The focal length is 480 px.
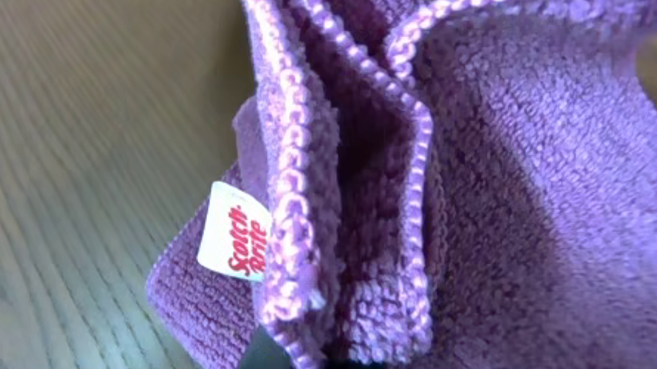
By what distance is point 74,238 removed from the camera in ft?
0.65

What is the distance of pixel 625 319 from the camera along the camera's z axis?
0.439ft

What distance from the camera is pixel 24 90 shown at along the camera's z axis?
228 mm

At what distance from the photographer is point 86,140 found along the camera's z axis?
0.21 meters

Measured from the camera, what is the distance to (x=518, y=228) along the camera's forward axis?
5.29 inches

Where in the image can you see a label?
(235, 241)

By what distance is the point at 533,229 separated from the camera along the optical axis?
0.14 metres

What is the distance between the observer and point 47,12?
0.24 m

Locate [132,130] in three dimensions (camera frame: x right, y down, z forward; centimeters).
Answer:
(-8.8, -2.4, 21.0)

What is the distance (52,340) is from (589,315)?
0.19 meters

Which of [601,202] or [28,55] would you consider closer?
[601,202]

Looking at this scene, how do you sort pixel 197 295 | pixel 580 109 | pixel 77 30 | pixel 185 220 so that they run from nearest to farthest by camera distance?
pixel 580 109, pixel 197 295, pixel 185 220, pixel 77 30

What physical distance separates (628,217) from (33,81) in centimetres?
25.5

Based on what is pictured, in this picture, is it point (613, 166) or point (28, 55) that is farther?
point (28, 55)

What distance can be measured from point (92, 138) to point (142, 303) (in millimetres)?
80

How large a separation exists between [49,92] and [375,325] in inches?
8.52

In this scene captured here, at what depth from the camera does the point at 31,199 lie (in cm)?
20.8

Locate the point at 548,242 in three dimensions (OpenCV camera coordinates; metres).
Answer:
(0.060, 0.016, 0.135)
